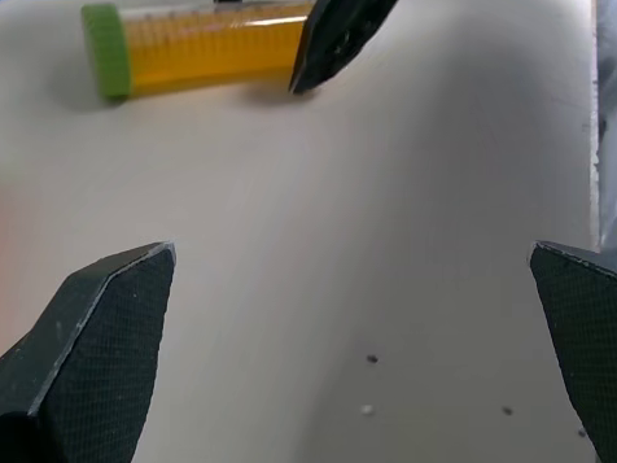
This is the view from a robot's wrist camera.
Of the spot at [541, 145] and the spot at [368, 254], the camera is closer to the spot at [368, 254].
Weighing the spot at [195, 79] against the spot at [231, 426] for camera distance, the nearer is the spot at [231, 426].
Between the spot at [84, 86] and the spot at [136, 315], the one closer to the camera is the spot at [136, 315].
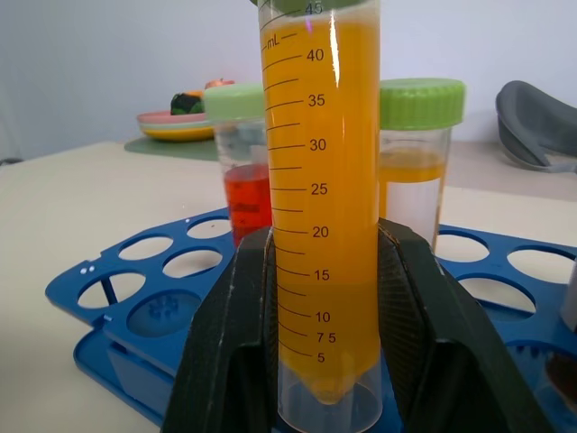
Of the spot at [378, 13] and the spot at [51, 58], the camera is closer to the spot at [378, 13].
Weighing the spot at [506, 143] against the spot at [360, 58] for camera distance, the nearer is the spot at [360, 58].
Between the spot at [300, 377] and the spot at [239, 285], the one closer to the camera is the spot at [239, 285].
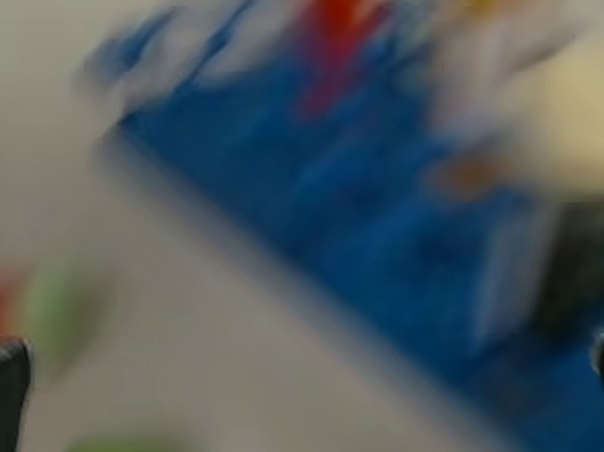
Of the spot at [387, 56] and the spot at [588, 213], the camera is closer to the spot at [588, 213].
Weighing the spot at [410, 201] against the spot at [193, 203] for camera distance, the nearer is the spot at [410, 201].
Between the spot at [543, 201] and the spot at [394, 191], the one closer to the camera is the spot at [543, 201].
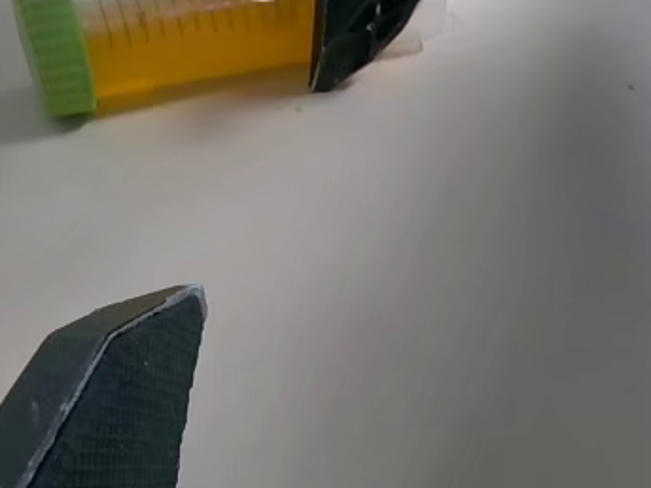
Of the spot at [298, 82] and the spot at [396, 415], the camera is closer to the spot at [396, 415].
Weighing the spot at [288, 239] against the spot at [419, 50] for camera distance, the nearer is the spot at [288, 239].
Between the spot at [417, 258] and the spot at [598, 55], the one closer to the camera is the spot at [417, 258].
